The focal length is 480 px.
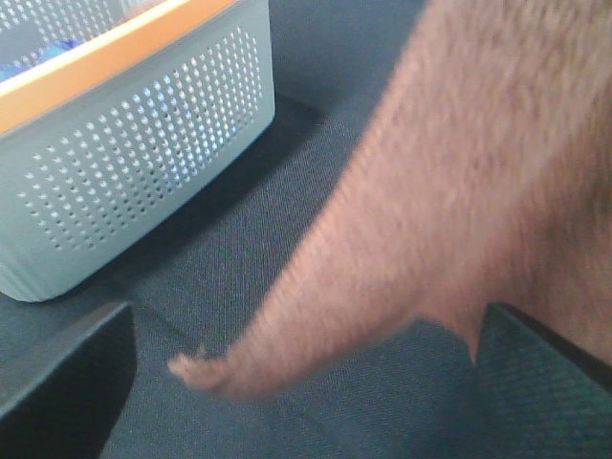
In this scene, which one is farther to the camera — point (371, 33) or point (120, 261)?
point (371, 33)

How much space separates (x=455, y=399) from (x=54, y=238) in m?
0.282

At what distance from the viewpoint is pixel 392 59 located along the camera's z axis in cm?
53.6

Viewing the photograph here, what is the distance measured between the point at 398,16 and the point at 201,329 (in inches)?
17.71

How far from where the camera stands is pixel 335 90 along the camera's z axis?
0.509 meters

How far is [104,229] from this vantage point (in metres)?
0.350

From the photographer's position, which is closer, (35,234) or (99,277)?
(35,234)

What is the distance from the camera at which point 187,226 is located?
0.404m

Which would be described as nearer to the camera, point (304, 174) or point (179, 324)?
point (179, 324)

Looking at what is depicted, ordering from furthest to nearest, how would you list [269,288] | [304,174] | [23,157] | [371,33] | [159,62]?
[371,33]
[304,174]
[269,288]
[159,62]
[23,157]

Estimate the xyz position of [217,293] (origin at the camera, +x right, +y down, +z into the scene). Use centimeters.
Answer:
(-6.7, 6.1, 36.3)

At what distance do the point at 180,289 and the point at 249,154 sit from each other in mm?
150

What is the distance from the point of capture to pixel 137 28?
28.6cm

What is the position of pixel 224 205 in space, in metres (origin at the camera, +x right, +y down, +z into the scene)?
(-0.072, -0.007, 0.417)

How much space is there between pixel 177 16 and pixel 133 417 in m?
0.257

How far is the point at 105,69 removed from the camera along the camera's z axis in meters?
0.283

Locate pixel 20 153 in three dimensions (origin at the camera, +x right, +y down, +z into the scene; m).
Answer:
(-0.159, -0.033, 0.270)

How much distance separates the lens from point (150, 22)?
292 millimetres

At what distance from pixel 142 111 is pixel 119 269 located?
0.430 ft

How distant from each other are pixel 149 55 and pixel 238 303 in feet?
0.595

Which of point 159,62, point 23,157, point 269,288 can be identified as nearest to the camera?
point 23,157

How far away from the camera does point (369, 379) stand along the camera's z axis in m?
0.316

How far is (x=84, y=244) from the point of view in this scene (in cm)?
34.3
